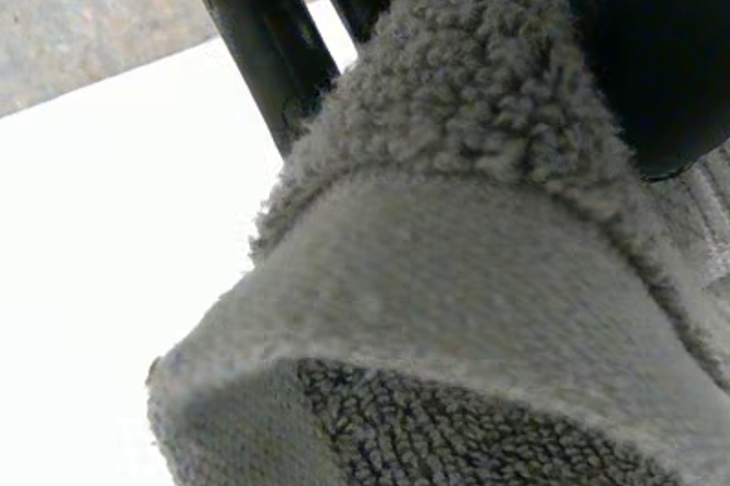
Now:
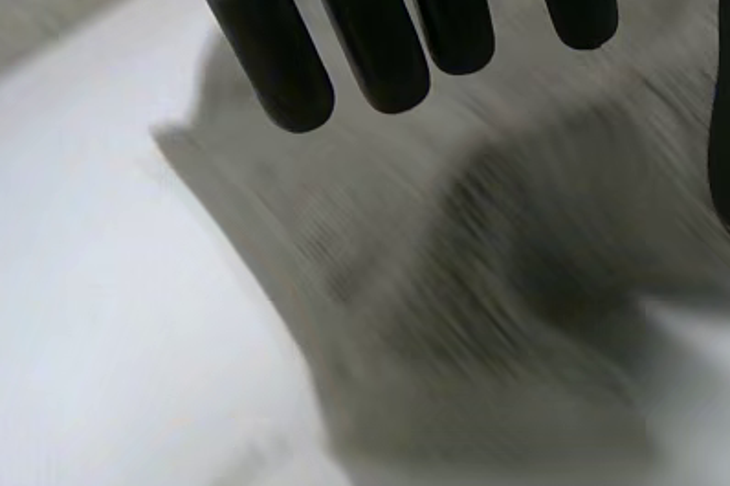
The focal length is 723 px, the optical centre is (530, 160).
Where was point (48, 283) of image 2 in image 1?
[30, 405]
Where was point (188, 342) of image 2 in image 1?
out of view
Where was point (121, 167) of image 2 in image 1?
[143, 267]
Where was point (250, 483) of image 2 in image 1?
out of view
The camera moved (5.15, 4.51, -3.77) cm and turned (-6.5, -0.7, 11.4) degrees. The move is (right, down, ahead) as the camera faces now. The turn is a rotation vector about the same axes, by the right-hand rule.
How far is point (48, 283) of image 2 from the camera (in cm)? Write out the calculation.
Match in image 1: (30, 405)
Lens distortion: small
With the camera's turn undone = (30, 405) rotated by (6.5, 0.7, -11.4) degrees = (109, 403)
Parallax in y = 403 - 283 = 120 px
Pixels from centre = 403 - 160 = 243 px
Depth = (focal length * move down - pixels from centre * move ahead) / parallax = (723 * 4.51 - 243 * (-3.77)) / 120 = (3260.73 - (-916.11)) / 120 = 4176.84 / 120 = 34.8 cm
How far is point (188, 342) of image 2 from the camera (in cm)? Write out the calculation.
Match in image 1: out of view, so can't triangulate
Depth: about 26.8 cm
